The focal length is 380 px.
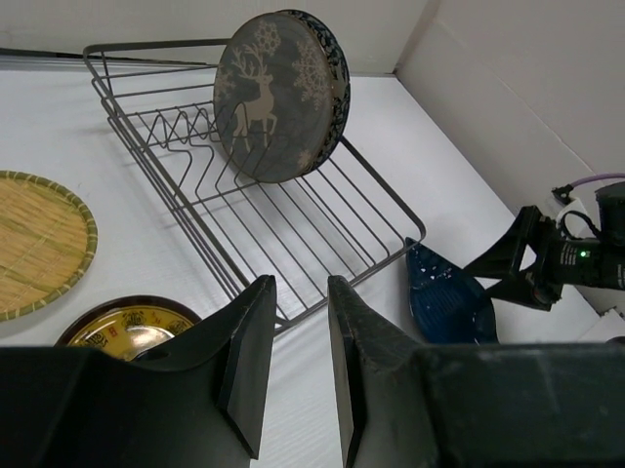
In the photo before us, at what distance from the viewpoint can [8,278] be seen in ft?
1.181

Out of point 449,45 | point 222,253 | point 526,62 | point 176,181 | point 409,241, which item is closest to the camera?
point 222,253

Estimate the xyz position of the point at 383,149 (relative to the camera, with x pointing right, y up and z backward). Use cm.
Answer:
(13.3, 17.6, -74.8)

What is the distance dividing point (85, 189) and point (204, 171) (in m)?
0.152

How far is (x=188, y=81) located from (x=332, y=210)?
1.086 feet

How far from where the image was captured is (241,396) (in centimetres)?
8.4

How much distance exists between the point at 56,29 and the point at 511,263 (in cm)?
70.6

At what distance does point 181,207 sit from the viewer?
0.486 metres

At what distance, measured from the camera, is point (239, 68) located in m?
0.514

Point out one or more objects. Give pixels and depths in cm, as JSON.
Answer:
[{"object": "grey deer plate", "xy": [269, 98], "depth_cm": 50.2}, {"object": "dish rack", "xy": [293, 229], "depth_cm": 54.3}]

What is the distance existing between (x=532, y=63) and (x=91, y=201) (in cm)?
81.6

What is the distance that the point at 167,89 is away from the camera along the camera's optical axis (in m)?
0.610

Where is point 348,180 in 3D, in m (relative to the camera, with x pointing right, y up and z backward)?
(0.056, 0.100, -0.650)

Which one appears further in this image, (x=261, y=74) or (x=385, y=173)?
(x=385, y=173)

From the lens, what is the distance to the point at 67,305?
376 millimetres

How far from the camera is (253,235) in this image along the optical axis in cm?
51.1

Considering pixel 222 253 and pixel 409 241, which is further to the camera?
pixel 409 241

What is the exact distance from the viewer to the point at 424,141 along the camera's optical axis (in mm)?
828
